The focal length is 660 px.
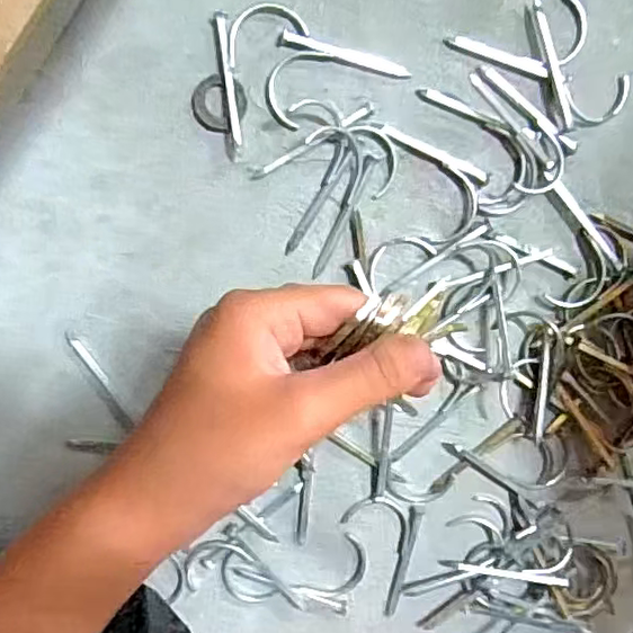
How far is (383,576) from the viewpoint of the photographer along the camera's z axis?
1.210 feet

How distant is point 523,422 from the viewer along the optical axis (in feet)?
1.19

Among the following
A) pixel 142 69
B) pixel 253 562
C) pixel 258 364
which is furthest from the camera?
pixel 253 562

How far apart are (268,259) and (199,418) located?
139 mm

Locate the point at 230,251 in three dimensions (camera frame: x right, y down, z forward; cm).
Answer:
(-4.4, -3.3, 33.5)

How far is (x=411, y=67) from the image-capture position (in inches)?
13.00

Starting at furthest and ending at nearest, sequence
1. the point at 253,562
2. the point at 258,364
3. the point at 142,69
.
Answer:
the point at 253,562
the point at 142,69
the point at 258,364

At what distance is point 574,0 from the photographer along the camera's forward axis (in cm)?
33.3

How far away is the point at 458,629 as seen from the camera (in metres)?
0.38

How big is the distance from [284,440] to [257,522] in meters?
0.16

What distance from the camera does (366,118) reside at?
1.081 feet

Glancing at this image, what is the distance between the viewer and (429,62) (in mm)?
330

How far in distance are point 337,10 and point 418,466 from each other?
9.40 inches

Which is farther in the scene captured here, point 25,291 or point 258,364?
point 25,291

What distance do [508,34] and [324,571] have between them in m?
0.30

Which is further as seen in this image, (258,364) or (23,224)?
(23,224)

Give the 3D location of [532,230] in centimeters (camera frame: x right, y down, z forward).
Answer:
(11.3, -4.5, 34.8)

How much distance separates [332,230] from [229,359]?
0.14 m

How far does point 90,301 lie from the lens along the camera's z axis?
0.33 m

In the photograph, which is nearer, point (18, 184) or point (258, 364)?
point (258, 364)

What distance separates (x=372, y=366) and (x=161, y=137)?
173mm

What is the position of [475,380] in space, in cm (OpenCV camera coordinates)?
(8.5, 3.4, 35.4)

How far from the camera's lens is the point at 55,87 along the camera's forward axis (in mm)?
313
